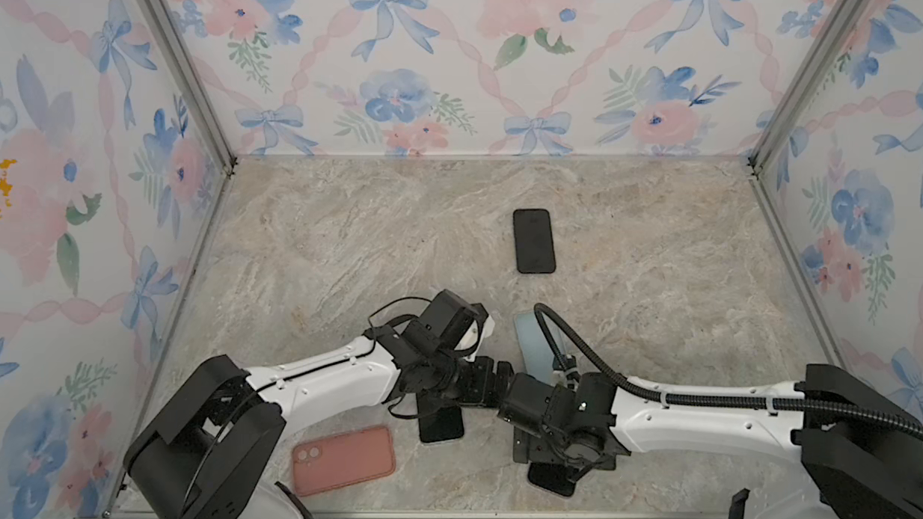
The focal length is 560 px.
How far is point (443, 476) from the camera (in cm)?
82.7
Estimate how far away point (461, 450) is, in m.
0.851
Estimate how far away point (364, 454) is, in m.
0.855
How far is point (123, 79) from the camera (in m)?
0.904
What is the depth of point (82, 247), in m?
0.786
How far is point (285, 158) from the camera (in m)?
1.236
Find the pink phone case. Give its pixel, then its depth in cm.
(362, 455), 85.4 cm
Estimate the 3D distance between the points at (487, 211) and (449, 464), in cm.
49.6
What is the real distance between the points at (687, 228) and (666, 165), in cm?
17.9
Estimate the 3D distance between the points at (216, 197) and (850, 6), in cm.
127.5
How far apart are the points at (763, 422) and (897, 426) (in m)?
0.092
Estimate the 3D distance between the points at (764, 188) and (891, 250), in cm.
36.4
